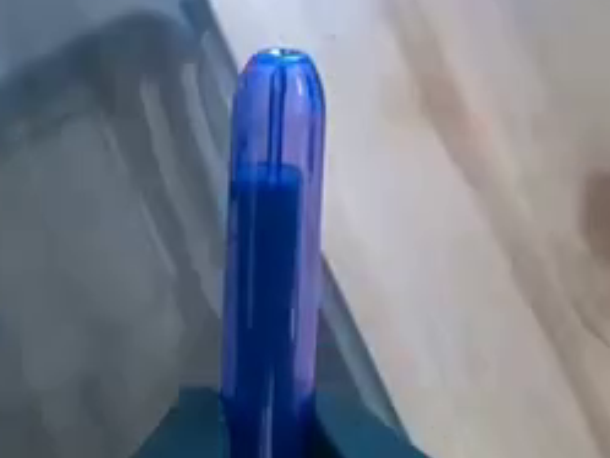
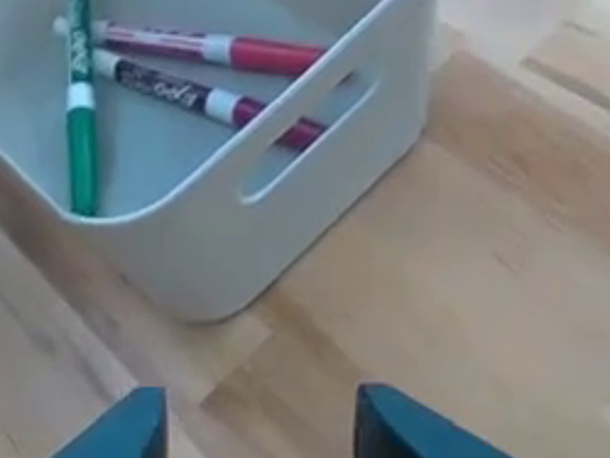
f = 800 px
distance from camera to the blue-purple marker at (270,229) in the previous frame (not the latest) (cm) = 8.6
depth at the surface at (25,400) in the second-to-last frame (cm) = 22.6
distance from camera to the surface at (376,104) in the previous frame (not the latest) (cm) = 23.1
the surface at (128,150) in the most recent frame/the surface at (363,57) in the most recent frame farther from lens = surface at (128,150) in the most recent frame
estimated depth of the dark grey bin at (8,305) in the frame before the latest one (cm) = 22.8
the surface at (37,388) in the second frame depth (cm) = 26.9
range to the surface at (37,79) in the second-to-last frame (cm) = 23.2
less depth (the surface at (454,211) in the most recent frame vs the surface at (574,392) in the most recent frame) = surface at (574,392) in the most recent frame
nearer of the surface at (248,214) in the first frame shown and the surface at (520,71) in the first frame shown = surface at (248,214) in the first frame shown
